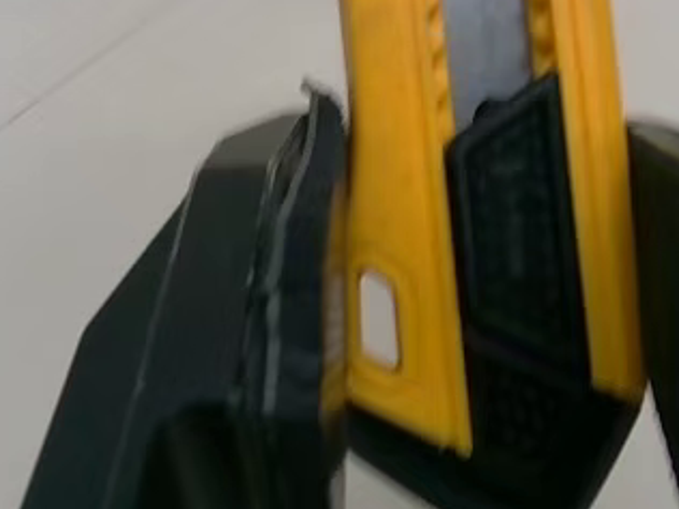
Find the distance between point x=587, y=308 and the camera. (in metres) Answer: 0.082 m
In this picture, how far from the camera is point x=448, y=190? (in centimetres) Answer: 8.6 cm
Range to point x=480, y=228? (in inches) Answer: 3.3 in
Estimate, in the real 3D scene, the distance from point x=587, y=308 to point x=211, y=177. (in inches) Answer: 1.5 in
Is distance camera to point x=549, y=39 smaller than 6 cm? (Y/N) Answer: N
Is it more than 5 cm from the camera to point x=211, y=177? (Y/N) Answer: Y
